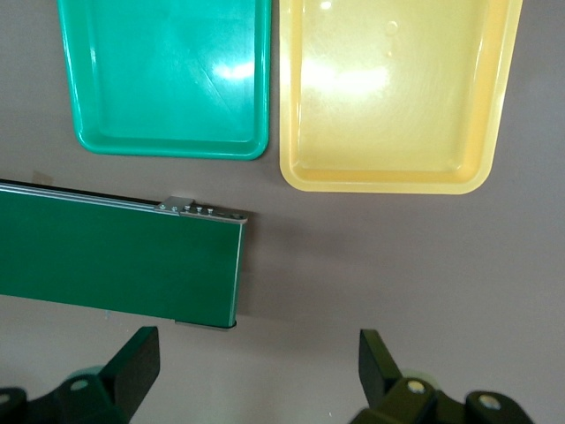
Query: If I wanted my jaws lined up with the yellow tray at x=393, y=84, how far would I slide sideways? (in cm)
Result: Right 15.0 centimeters
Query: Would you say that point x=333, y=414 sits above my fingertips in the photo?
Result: No
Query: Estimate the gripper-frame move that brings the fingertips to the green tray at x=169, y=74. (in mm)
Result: Left 134 millimeters; up 205 millimeters; forward 300 millimeters
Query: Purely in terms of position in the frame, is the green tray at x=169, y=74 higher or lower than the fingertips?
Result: Higher
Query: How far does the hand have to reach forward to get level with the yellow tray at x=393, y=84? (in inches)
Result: 11.2 inches
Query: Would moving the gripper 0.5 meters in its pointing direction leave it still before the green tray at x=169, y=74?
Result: No
